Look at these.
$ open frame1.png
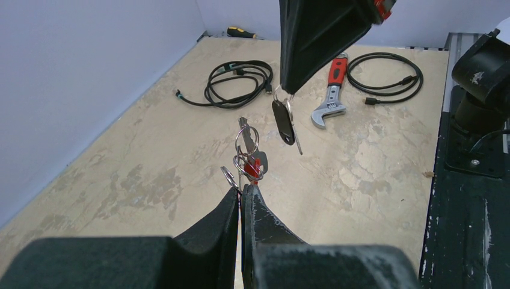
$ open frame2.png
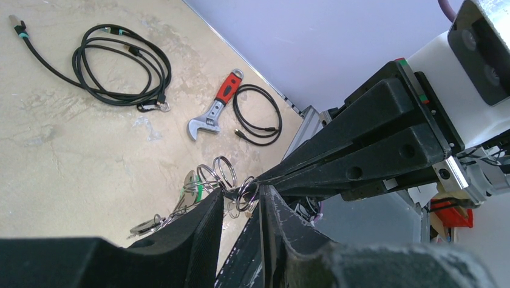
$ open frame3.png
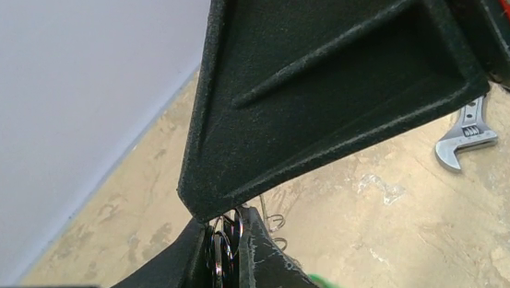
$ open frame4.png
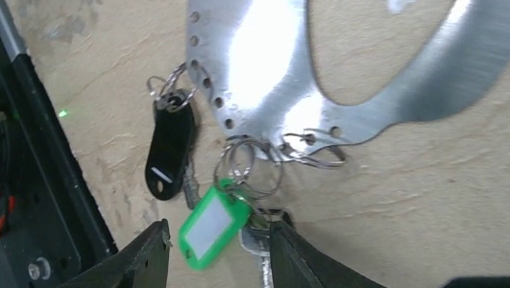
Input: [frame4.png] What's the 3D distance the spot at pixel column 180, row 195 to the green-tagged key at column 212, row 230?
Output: Measured point to point, the spot at pixel column 180, row 195 and the green-tagged key at column 212, row 230 are 2.4 centimetres apart.
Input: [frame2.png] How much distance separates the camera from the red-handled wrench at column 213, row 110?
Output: The z-distance from the camera to the red-handled wrench at column 213, row 110 is 58.1 centimetres.
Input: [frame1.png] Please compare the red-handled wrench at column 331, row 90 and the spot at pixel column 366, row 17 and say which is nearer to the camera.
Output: When the red-handled wrench at column 331, row 90 and the spot at pixel column 366, row 17 are compared by distance to the camera, the closer is the spot at pixel column 366, row 17.
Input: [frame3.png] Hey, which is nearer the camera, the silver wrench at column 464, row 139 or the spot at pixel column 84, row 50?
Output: The silver wrench at column 464, row 139 and the spot at pixel column 84, row 50 differ in depth, and the closer of them is the silver wrench at column 464, row 139.
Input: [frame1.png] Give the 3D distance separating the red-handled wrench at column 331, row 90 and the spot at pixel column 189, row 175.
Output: The vector from the red-handled wrench at column 331, row 90 to the spot at pixel column 189, row 175 has a length of 34.3 centimetres.
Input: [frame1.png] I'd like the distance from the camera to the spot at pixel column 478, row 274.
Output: The spot at pixel column 478, row 274 lies at roughly 30.0 centimetres from the camera.
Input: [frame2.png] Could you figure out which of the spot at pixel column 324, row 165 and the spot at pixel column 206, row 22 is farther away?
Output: Between the spot at pixel column 324, row 165 and the spot at pixel column 206, row 22, the more distant from the lens is the spot at pixel column 206, row 22.
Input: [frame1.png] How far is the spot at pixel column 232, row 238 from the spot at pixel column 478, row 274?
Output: The 3D distance between the spot at pixel column 232, row 238 and the spot at pixel column 478, row 274 comes to 36.3 centimetres.
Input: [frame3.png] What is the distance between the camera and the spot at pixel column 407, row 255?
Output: The camera sees the spot at pixel column 407, row 255 at a depth of 41.9 centimetres.
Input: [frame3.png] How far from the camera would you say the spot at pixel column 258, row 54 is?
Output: The spot at pixel column 258, row 54 is at a depth of 9.3 centimetres.
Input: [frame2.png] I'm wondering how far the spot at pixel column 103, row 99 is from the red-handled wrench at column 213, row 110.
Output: The straight-line distance between the red-handled wrench at column 213, row 110 and the spot at pixel column 103, row 99 is 21.3 centimetres.
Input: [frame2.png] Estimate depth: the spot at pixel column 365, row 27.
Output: The z-distance from the camera to the spot at pixel column 365, row 27 is 58.6 centimetres.
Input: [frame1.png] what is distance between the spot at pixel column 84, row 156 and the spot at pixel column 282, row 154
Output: The spot at pixel column 84, row 156 and the spot at pixel column 282, row 154 are 46.9 centimetres apart.
